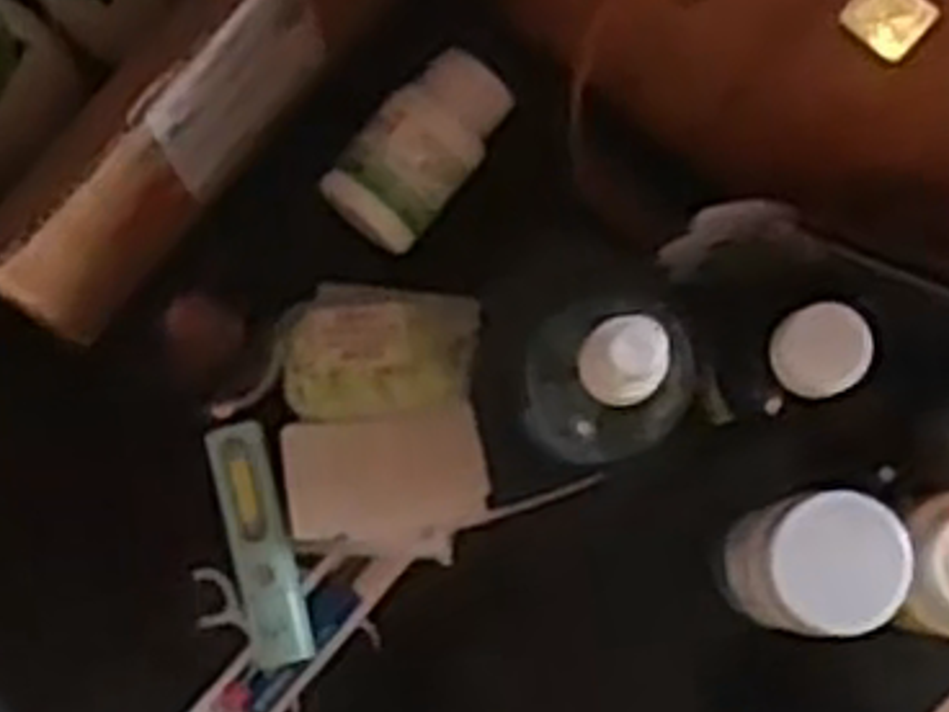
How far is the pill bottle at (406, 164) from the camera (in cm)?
67.4
